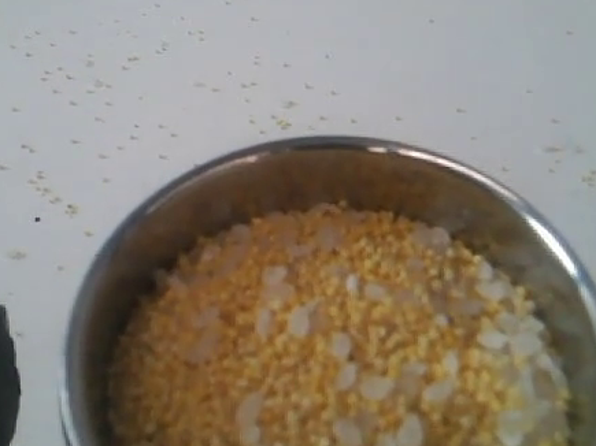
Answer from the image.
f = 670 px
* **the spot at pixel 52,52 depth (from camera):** 0.268 m
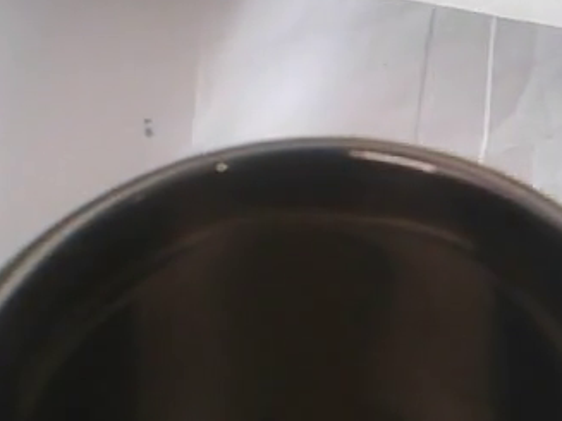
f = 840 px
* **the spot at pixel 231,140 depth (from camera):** 0.543 m
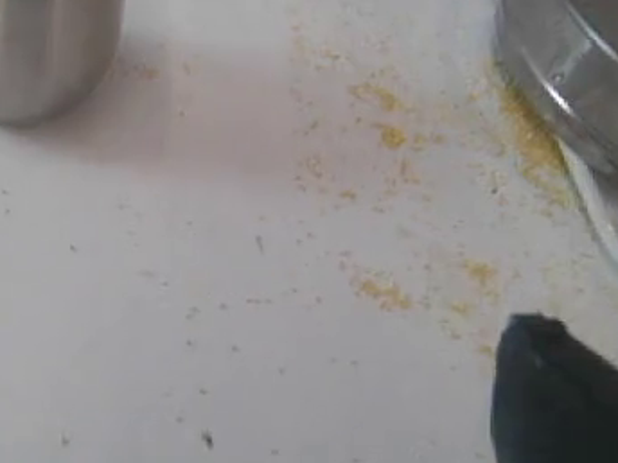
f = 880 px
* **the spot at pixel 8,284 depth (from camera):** 0.265 m
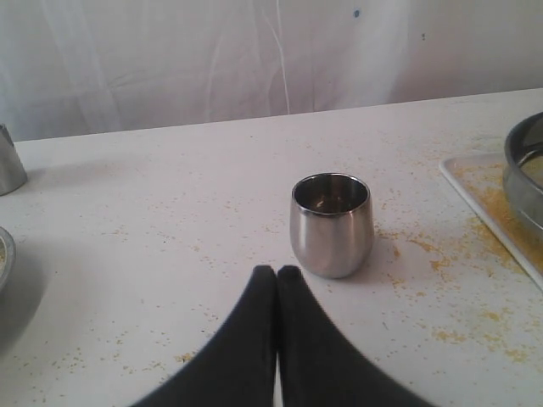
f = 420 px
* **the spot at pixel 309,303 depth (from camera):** 0.093 m
